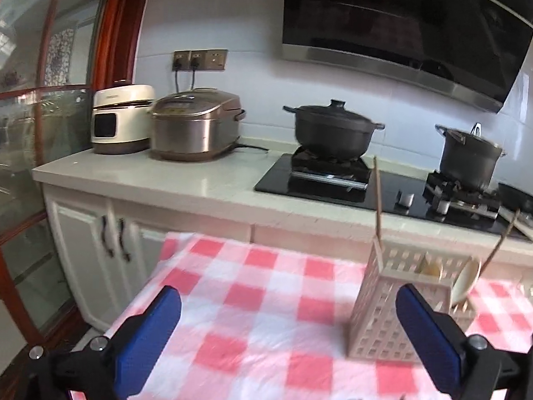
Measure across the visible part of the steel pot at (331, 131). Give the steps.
True size ≈ 23.3 cm
Opposite edges: (293, 108), (367, 149)
Size in pixels = sqrt((367 - 293)^2 + (149 - 108)^2) = 85 px
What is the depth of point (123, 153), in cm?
75.5
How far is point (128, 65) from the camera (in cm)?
91.2
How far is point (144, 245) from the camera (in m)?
0.60
